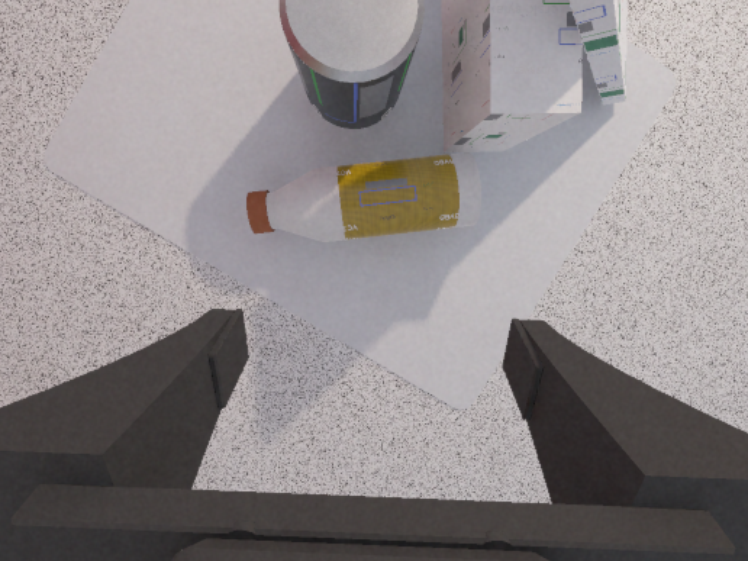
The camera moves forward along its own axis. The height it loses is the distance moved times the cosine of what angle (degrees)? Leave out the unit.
8
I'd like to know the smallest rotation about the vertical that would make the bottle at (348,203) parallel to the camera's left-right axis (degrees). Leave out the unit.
6
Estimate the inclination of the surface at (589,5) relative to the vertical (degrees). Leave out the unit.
0
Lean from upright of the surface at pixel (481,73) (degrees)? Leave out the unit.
0
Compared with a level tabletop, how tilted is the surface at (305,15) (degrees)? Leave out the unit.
0
